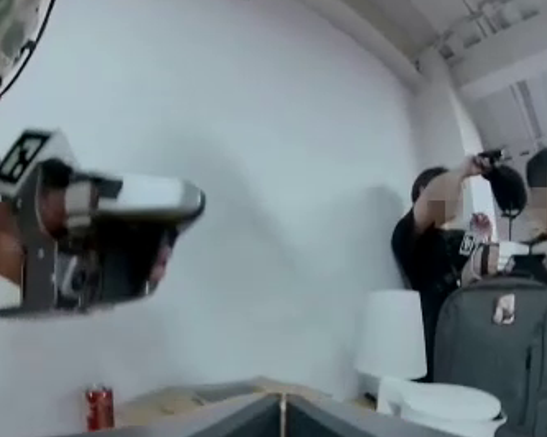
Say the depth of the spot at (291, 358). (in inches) 25.5
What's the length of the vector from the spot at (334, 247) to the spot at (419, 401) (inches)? 25.1
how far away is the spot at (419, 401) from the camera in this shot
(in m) 0.220
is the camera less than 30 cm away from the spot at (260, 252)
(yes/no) No
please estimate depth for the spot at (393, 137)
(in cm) 128.4
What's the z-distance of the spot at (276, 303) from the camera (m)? 0.677
